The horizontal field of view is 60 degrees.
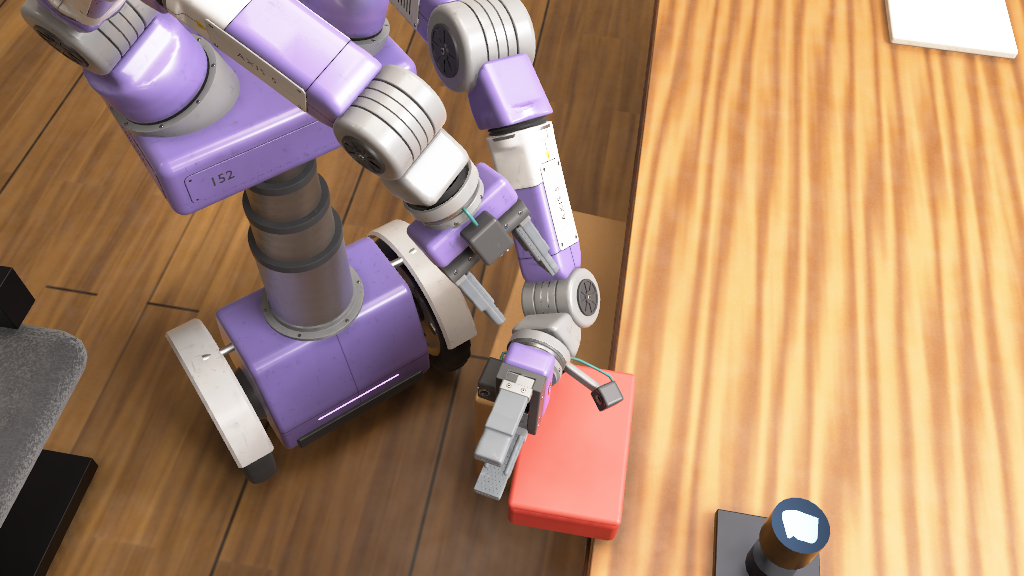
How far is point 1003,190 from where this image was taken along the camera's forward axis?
1.392 m

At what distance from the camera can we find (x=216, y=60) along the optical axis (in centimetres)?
113.9

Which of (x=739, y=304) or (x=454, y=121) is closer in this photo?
(x=739, y=304)

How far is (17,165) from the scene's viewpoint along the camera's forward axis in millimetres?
2391

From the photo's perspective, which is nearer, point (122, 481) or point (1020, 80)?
point (1020, 80)

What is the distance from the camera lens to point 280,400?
1680mm

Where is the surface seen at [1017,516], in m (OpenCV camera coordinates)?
(0.615, 0.278, 1.074)

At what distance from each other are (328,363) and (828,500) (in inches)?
38.45

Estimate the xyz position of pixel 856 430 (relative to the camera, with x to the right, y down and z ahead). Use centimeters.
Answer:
(44.4, 18.3, 113.7)

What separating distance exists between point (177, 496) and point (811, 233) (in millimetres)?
1371

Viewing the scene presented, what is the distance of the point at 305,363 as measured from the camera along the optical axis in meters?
1.674

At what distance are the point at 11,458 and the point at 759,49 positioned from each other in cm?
139.0

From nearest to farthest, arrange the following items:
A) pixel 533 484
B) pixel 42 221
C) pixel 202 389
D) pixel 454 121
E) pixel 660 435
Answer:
pixel 533 484
pixel 660 435
pixel 202 389
pixel 42 221
pixel 454 121

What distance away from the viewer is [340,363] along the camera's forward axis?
1.721m

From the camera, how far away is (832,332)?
1.225 metres

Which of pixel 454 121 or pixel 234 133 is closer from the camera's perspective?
pixel 234 133

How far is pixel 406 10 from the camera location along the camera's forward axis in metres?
1.022

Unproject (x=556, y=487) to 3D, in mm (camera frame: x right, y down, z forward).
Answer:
(51, 229, 1014)

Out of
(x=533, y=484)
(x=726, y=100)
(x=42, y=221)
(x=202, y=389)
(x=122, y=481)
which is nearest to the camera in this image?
(x=533, y=484)

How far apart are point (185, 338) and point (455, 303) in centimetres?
52.3

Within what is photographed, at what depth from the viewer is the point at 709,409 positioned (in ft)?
3.768

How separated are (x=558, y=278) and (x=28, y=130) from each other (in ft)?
6.877

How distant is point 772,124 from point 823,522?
2.504 feet
